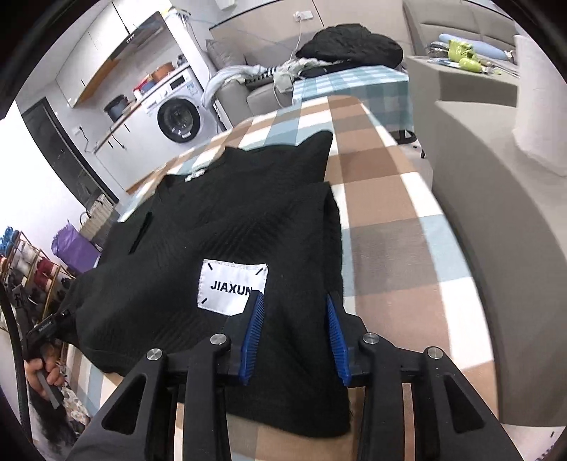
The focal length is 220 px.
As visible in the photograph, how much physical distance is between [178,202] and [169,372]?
34.5cm

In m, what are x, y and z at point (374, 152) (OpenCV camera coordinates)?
(0.111, -0.124, 0.254)

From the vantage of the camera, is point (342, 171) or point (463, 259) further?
point (342, 171)

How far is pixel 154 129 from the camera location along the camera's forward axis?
179.6 cm

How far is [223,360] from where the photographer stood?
0.225 feet

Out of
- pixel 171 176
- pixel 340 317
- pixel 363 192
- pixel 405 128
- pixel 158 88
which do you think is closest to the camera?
pixel 340 317

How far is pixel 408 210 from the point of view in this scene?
0.18 meters

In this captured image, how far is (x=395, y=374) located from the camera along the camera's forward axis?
54 mm

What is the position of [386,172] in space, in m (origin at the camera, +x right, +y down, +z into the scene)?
(0.109, -0.084, 0.222)

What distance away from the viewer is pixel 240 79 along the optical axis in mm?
1361

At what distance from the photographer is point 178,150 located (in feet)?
6.67

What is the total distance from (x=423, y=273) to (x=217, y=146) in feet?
1.77

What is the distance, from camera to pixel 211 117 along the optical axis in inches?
68.63

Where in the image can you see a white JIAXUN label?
(232,285)

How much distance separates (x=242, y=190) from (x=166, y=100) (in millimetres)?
2201

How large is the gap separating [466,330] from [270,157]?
12.50 inches

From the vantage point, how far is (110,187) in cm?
228.3

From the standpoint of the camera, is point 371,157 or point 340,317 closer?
point 340,317
